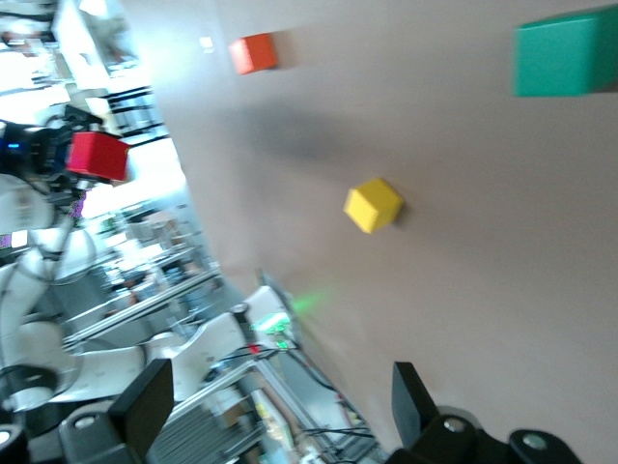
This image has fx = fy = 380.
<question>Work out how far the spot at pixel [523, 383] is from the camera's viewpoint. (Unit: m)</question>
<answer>about 0.460 meters</answer>
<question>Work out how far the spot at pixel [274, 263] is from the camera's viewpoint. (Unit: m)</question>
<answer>about 1.042 meters</answer>
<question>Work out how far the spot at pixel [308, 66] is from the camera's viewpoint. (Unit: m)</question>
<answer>about 0.556 meters</answer>
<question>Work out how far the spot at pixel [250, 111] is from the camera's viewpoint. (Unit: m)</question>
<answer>about 0.780 meters</answer>
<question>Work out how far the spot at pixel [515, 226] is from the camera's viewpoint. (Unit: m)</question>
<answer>about 0.383 meters</answer>
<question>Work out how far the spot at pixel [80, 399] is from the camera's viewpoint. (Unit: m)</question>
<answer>about 0.807 meters</answer>
